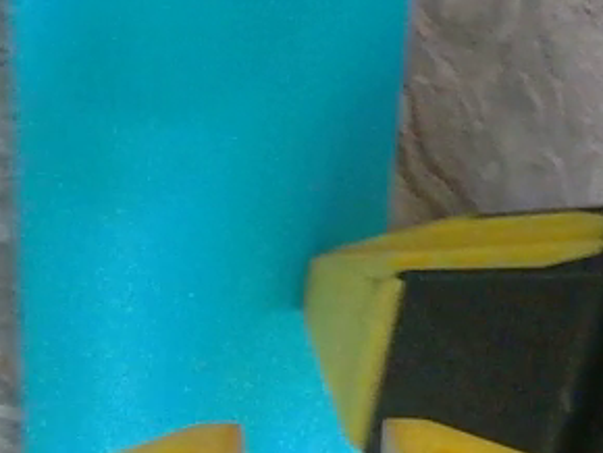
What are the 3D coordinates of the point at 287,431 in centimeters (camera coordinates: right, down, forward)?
(-0.3, 4.6, 18.9)

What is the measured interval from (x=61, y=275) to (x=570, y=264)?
0.09 metres

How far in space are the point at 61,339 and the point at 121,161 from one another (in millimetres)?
35

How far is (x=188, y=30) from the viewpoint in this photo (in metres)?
0.14

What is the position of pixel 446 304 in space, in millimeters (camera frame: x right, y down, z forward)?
(25, 13, 142)

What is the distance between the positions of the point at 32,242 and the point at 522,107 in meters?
0.12

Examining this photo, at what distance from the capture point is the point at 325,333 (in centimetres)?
16.9

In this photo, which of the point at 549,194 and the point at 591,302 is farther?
the point at 549,194

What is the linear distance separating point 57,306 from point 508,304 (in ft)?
0.26

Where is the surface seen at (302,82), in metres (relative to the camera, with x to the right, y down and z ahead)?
(0.000, -0.029, 0.162)

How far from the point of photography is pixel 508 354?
139 mm

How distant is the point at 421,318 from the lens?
0.476 feet

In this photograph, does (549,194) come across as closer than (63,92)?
No

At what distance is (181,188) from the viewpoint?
0.501 feet

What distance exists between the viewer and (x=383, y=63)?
17.3 cm

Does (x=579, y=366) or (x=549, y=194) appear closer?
(x=579, y=366)

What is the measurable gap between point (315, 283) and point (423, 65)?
54mm

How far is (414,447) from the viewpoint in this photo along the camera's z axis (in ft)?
0.27

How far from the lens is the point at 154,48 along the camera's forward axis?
0.14 metres

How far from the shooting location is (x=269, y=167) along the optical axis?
164 millimetres

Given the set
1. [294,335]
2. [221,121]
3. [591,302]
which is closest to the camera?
[591,302]

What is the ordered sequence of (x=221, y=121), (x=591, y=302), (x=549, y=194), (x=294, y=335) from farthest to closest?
(x=549, y=194) > (x=294, y=335) > (x=221, y=121) > (x=591, y=302)

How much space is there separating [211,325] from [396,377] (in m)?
0.04
